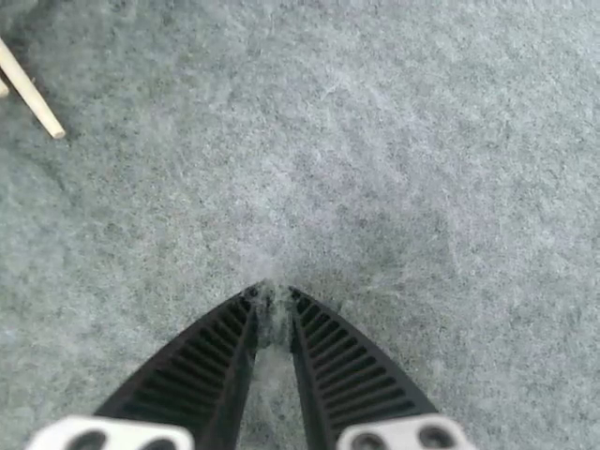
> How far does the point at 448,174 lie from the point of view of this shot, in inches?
8.3 inches
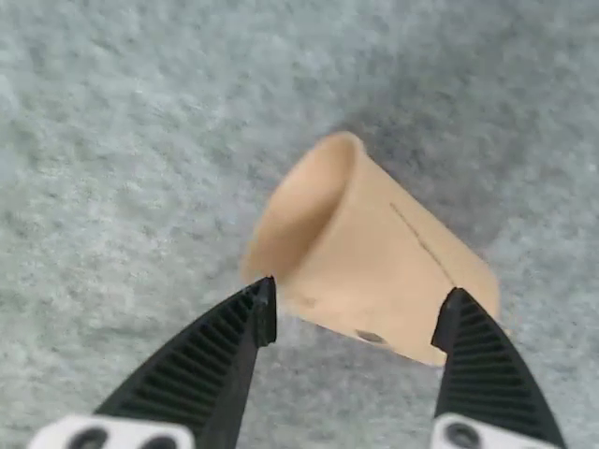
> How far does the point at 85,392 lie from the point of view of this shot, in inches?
9.0 inches
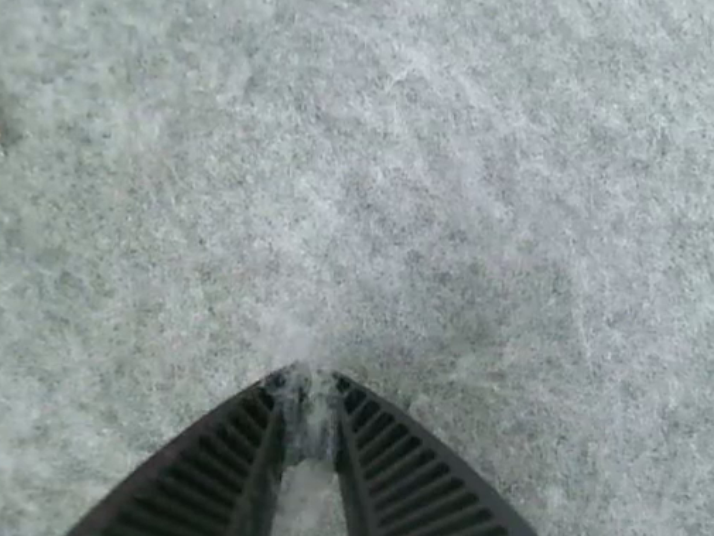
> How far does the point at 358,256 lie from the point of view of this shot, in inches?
7.0 inches
